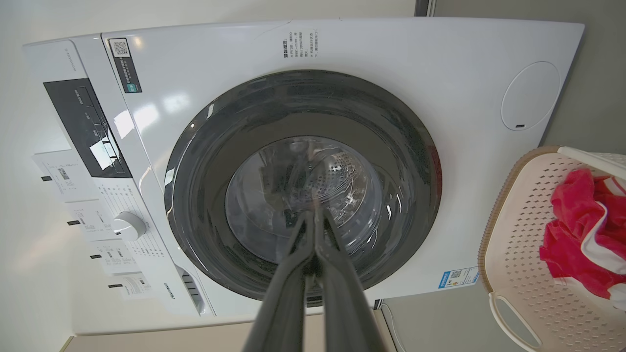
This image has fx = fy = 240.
- farther item, point column 69, row 99 vs the basket located at column 519, row 219: The basket located at column 519, row 219.
- point column 122, row 85 range from camera: 33.1 centimetres.
- depth to point column 457, row 53: 33.1 centimetres.
- larger camera distance point column 174, row 294 or point column 518, row 28: Point column 174, row 294.
